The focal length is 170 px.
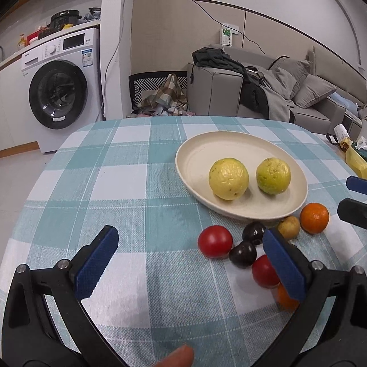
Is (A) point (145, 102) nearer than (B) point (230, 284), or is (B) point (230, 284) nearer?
(B) point (230, 284)

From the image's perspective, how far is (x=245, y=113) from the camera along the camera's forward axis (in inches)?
36.56

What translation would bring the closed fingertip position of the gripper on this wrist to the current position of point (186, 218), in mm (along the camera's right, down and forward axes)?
(-2, 9, 63)

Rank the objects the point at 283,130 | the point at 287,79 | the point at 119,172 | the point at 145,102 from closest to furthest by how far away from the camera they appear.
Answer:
the point at 119,172
the point at 283,130
the point at 287,79
the point at 145,102

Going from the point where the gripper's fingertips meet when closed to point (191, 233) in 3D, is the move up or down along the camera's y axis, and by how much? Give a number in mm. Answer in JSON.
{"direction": "down", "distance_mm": 23}

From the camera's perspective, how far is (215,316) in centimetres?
11.4

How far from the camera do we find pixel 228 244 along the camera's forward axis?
5.73 inches

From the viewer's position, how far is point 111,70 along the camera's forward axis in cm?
83.5

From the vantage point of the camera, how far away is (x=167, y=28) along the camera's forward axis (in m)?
1.037

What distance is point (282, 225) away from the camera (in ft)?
0.532

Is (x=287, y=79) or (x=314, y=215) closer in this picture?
(x=314, y=215)

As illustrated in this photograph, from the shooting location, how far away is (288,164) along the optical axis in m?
0.253

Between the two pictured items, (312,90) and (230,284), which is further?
(312,90)

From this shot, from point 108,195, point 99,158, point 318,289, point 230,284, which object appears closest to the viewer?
point 318,289

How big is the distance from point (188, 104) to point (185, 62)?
1.361ft

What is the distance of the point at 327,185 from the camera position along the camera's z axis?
244mm

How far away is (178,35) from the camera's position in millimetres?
1092

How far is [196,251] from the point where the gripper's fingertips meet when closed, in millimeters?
50

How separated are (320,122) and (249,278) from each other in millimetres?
1484

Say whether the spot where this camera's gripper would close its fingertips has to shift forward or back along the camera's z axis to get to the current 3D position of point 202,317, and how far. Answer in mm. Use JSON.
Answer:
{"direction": "back", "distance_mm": 18}

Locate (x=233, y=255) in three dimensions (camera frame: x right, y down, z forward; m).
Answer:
(0.045, 0.065, 0.143)

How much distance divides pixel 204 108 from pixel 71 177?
91.8 cm

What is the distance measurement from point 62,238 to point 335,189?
0.439 metres

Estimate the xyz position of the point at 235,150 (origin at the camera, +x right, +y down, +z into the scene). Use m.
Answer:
(0.092, -0.059, 0.293)

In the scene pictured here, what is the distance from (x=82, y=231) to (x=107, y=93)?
105.7 cm

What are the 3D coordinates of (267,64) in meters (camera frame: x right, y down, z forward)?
(0.807, -1.148, 1.240)

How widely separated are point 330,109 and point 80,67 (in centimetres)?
194.7
